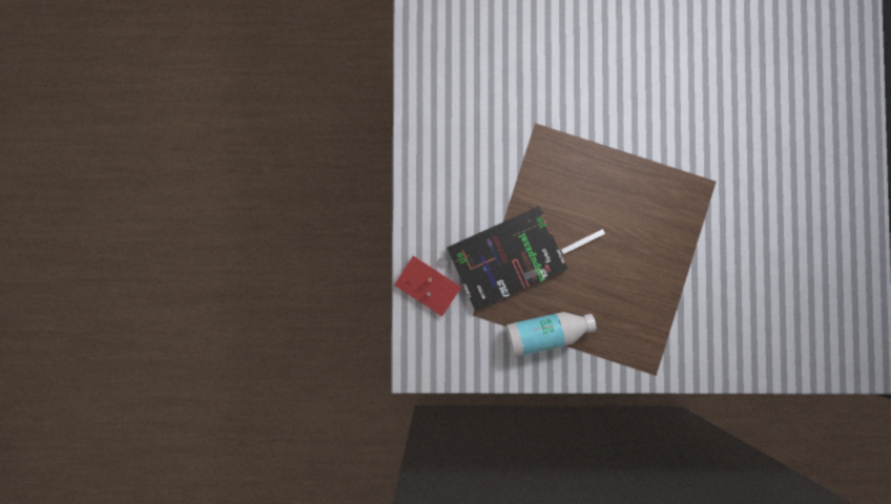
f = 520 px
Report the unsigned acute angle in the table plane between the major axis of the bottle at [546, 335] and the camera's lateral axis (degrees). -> 13
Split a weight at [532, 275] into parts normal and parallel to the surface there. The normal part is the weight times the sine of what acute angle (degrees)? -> 90
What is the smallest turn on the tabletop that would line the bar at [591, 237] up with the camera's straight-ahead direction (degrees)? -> 66
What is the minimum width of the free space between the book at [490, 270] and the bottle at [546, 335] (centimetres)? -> 4.3
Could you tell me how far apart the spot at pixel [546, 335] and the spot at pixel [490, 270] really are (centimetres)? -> 14.5
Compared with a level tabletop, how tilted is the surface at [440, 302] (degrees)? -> 0
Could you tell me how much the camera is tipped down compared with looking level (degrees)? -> 88
